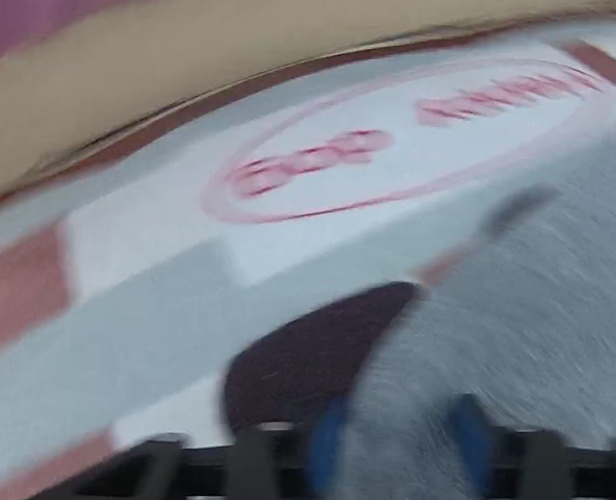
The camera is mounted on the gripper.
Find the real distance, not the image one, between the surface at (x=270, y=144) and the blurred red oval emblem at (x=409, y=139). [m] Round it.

around 0.08 meters

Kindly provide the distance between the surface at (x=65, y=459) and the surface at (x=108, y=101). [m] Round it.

around 0.20 meters

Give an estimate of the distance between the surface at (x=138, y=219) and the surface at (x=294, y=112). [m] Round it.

around 0.11 meters

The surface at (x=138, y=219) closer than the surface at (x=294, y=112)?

yes

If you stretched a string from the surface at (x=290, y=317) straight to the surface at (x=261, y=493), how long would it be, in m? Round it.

around 0.13 meters

